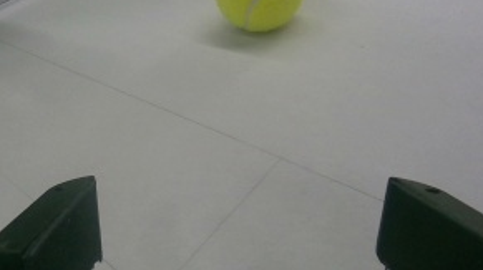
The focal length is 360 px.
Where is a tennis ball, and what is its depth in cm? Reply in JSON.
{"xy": [258, 2], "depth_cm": 23.8}
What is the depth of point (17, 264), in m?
0.063
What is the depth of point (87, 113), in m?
0.236
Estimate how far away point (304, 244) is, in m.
0.148
